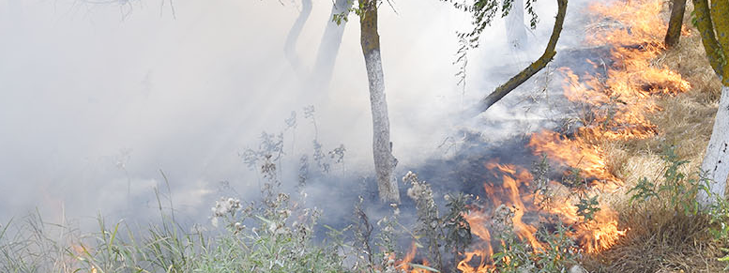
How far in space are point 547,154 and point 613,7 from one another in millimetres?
8335

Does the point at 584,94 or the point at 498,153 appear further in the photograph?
the point at 584,94

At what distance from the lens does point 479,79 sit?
38.6ft

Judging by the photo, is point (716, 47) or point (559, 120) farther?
point (559, 120)

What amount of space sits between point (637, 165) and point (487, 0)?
8.07ft

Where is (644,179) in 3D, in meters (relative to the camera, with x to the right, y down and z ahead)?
(2.33, 0.36, 5.35)

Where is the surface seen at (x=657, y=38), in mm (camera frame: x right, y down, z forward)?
(5602, -1861, 12169)

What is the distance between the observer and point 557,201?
6791mm

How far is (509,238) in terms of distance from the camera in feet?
15.3

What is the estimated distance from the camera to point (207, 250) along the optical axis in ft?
12.5

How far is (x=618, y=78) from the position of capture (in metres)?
10.5

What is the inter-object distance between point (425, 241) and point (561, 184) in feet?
6.81

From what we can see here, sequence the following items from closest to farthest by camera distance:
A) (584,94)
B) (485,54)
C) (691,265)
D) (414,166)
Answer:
1. (691,265)
2. (414,166)
3. (584,94)
4. (485,54)

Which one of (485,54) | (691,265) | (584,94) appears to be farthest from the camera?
(485,54)

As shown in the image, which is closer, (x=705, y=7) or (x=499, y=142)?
(x=705, y=7)

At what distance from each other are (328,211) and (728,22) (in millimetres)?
4266

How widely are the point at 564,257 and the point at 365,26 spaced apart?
3.23 meters

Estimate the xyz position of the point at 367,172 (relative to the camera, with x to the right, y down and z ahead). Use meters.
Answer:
(0.05, 0.43, 8.17)

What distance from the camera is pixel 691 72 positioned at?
1008 centimetres

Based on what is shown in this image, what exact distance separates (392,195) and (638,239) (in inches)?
112

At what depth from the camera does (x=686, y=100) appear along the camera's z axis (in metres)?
8.88

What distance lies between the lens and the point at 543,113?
30.8 ft

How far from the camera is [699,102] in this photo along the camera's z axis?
8908 mm
